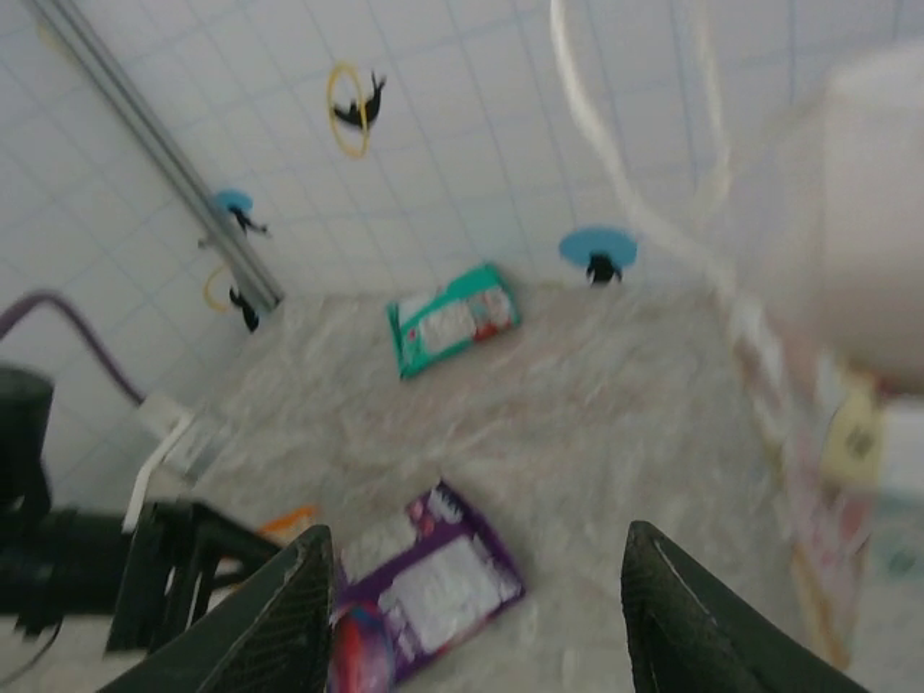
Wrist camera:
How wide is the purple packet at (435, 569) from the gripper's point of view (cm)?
9.6 centimetres
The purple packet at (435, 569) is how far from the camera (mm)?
402 millimetres
